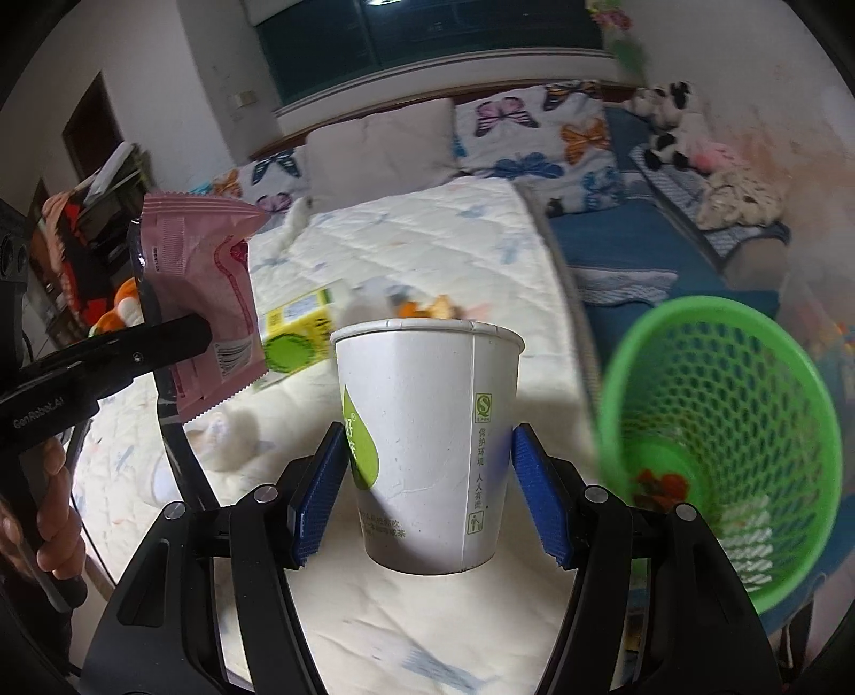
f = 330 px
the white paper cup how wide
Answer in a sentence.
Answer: From the image, the width of the white paper cup is estimated at 5.3 cm.
